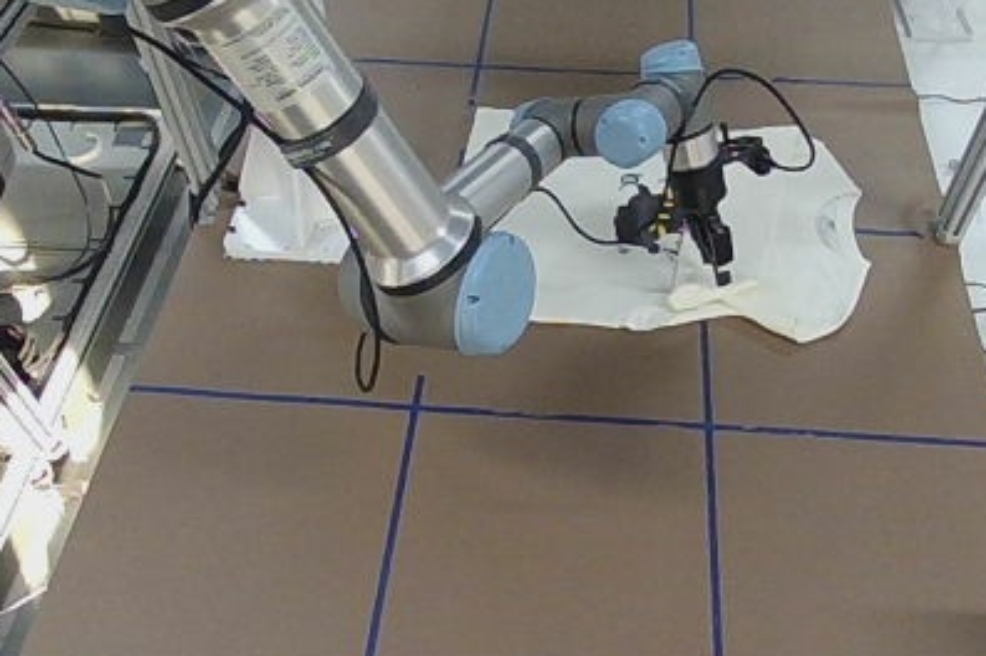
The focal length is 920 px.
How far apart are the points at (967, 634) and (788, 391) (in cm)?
39.0
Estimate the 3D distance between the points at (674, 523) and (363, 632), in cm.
40.0
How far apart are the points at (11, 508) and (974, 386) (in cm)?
192.1
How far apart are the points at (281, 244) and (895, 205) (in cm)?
98.5
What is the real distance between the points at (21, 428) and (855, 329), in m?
1.777
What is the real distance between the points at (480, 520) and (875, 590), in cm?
48.4
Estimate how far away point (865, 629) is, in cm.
107.0
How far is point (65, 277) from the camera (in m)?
2.381
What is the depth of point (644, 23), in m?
1.791
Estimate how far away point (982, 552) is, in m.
1.125
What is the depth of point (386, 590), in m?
1.096
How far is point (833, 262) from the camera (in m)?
1.408
